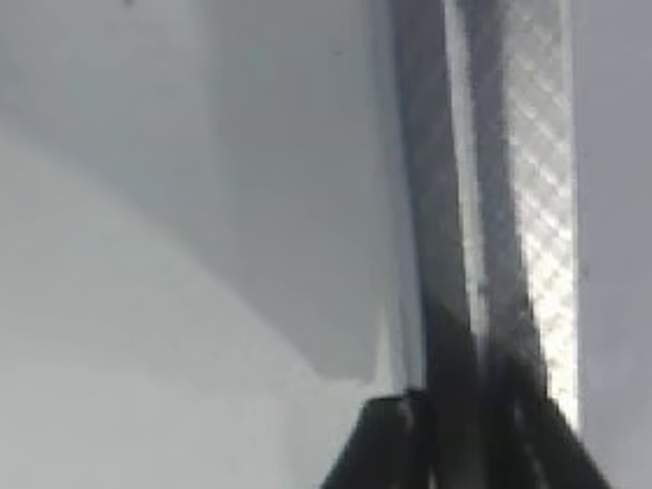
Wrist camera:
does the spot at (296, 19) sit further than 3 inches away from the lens Yes
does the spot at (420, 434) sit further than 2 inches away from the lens Yes
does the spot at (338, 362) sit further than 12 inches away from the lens No
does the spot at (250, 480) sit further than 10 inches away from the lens No
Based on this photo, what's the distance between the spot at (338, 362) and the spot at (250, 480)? 2.1 centimetres
